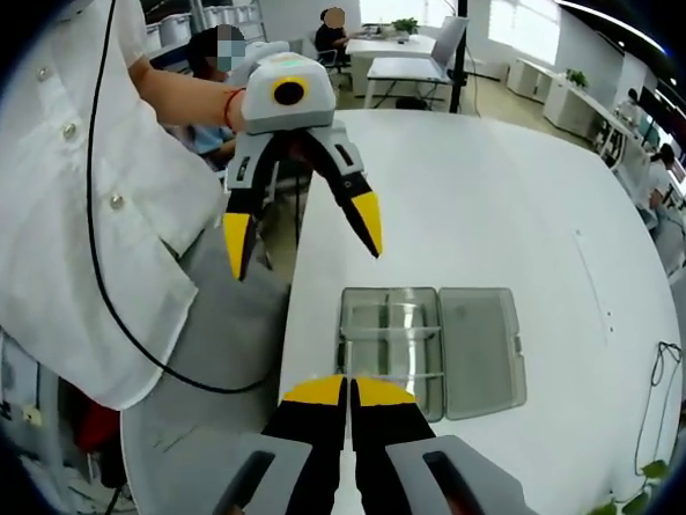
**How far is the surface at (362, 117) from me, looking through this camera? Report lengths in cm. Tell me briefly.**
The camera sees the surface at (362, 117) at a depth of 62.9 cm.

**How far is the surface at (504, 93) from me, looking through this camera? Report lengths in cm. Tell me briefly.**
The camera sees the surface at (504, 93) at a depth of 280.5 cm.

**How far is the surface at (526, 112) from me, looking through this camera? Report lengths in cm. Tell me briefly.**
The camera sees the surface at (526, 112) at a depth of 236.5 cm.

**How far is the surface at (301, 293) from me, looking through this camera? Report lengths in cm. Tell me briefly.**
The camera sees the surface at (301, 293) at a depth of 34.6 cm.

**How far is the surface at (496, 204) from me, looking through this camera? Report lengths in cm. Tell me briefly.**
The camera sees the surface at (496, 204) at a depth of 40.7 cm.

